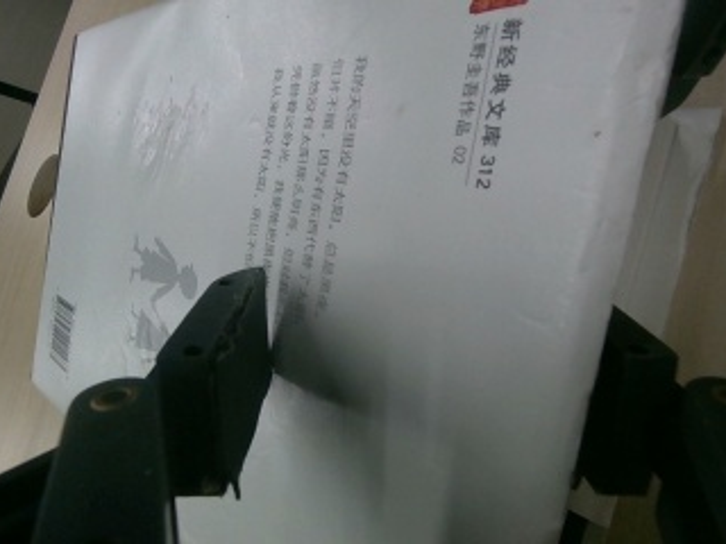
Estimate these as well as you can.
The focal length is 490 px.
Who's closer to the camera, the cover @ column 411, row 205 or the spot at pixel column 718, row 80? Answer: The cover @ column 411, row 205.
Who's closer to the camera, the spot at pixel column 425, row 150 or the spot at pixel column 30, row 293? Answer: The spot at pixel column 425, row 150.
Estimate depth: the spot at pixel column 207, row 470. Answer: Roughly 72 mm.
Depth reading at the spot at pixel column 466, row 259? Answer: Roughly 73 mm.
